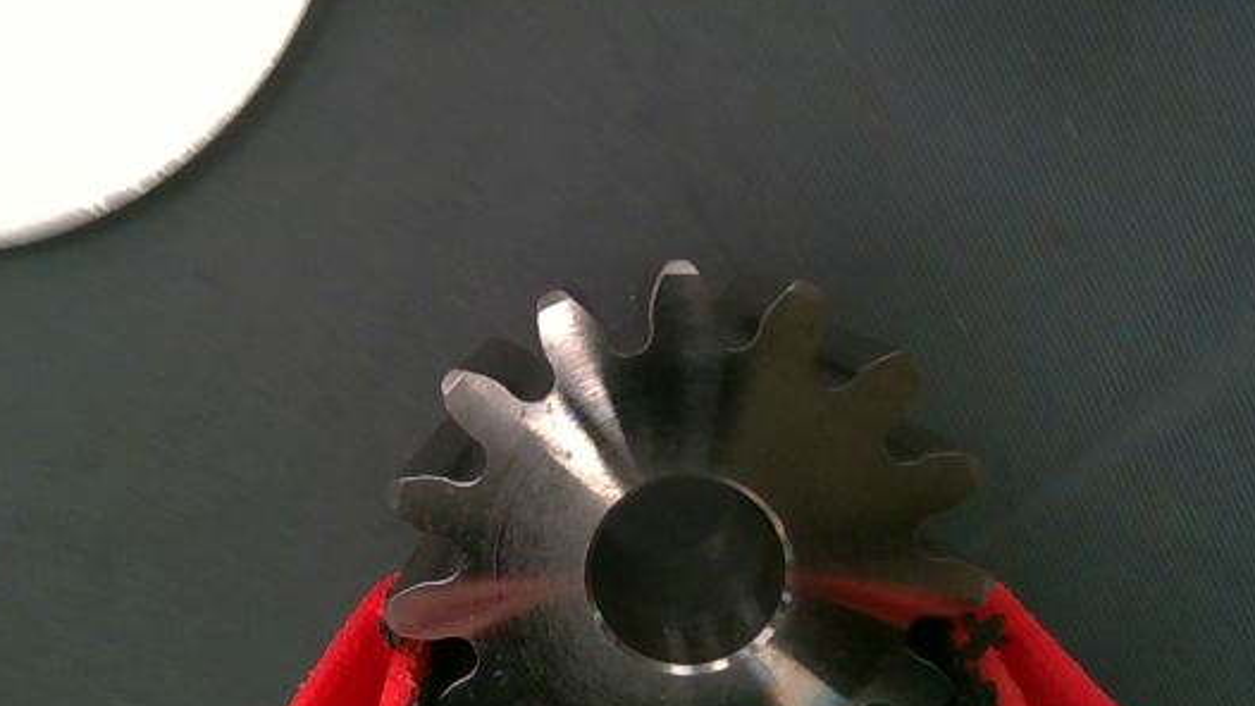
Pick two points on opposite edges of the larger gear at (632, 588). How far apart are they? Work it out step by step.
Physical size ≈ 4.2 cm
Edges: (443, 700), (889, 437)
Size in pixels = √((889 - 443)² + (700 - 437)²) = 518 px
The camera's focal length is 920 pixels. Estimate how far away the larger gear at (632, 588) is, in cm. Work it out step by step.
Distance from the camera = focal length × physical size / size in pixels = 920 × 4.2 / 518 = 7.5 cm
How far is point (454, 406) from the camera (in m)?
0.077
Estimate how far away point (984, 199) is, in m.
0.148
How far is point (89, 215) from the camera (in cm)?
14.1
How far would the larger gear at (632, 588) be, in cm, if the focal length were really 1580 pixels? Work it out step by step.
Distance from the camera = focal length × physical size / size in pixels = 1580 × 4.2 / 518 = 12.8 cm
